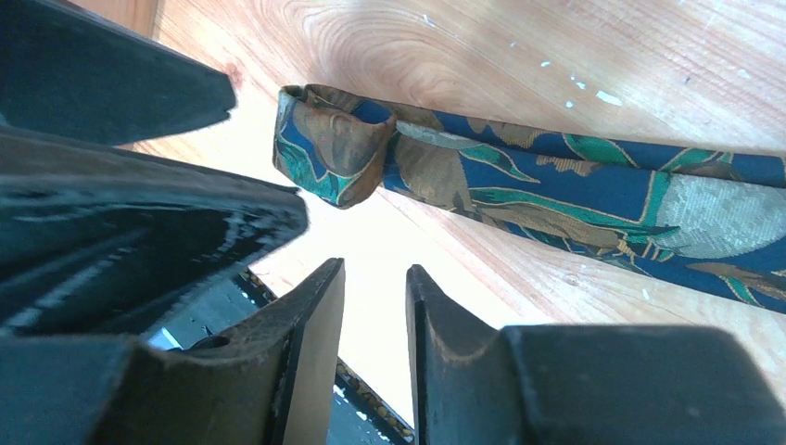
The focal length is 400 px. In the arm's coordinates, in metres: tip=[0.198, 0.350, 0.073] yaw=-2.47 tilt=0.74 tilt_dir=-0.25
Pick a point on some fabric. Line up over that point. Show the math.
Fabric: at (666, 210)
Going straight down, the gripper lands at: (435, 224)
Gap right in the picture: about 0.091 m
Gap up in the picture: about 0.025 m
Picture right, in the arm's axes = (cos(yaw), sin(yaw)) = (cos(-2.47), sin(-2.47)) = (-0.783, -0.622)
Picture up, in the arm's axes = (-sin(yaw), cos(yaw)) = (0.622, -0.783)
Move = gap right * picture right + gap up * picture up = 0.091 * (-0.783, -0.622) + 0.025 * (0.622, -0.783) = (-0.056, -0.076) m
Target = tip + move = (0.198, 0.350) + (-0.056, -0.076) = (0.142, 0.274) m
Distance to move = sqrt((-0.056)^2 + (-0.076)^2) = 0.094 m
Lined up before the move (within 0.02 m)? 0.094 >= 0.02, so no
